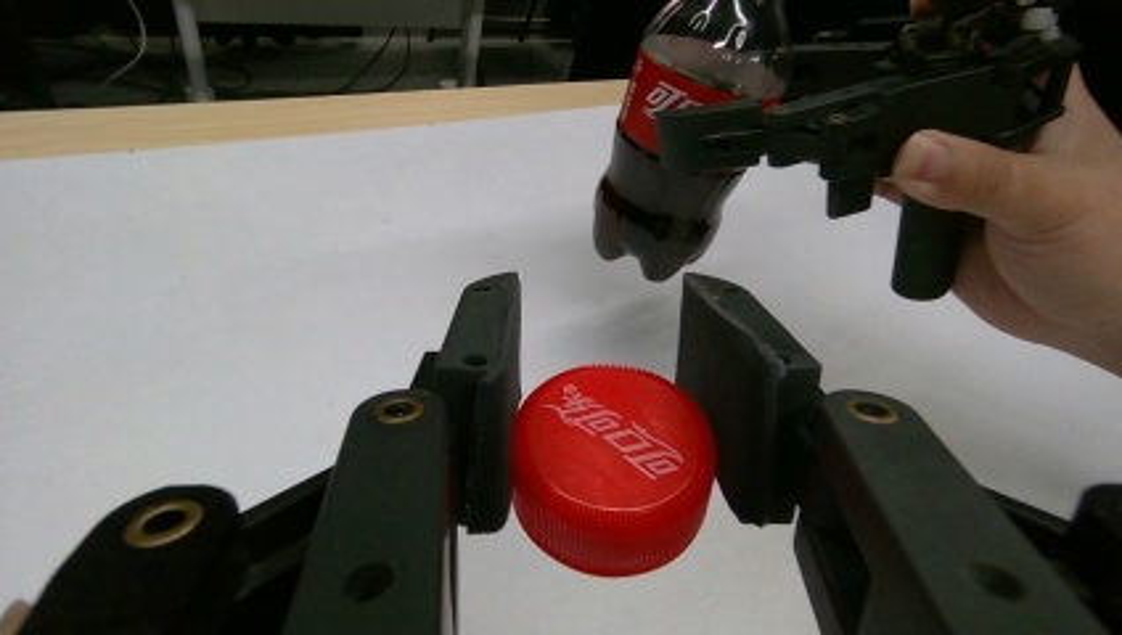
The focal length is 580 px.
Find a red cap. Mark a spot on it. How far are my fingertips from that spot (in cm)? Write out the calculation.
Where the fingertips would meet: pixel (612, 328), depth ≈ 11.2 cm
Red cap: pixel (615, 469), depth ≈ 8.0 cm
Forward = object depth - fingertip depth = 8.0 - 11.2 = -3.2 cm
Right of the fingertips ≈ -0.2 cm
Down from the fingertips ≈ 1.9 cm
Total distance = √(forward² + right² + down²) = √((-3.2)² + (-0.2)² + 1.9²) = 3.7 cm
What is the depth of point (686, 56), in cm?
21.3
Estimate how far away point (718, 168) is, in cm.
22.0
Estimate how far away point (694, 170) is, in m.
0.22
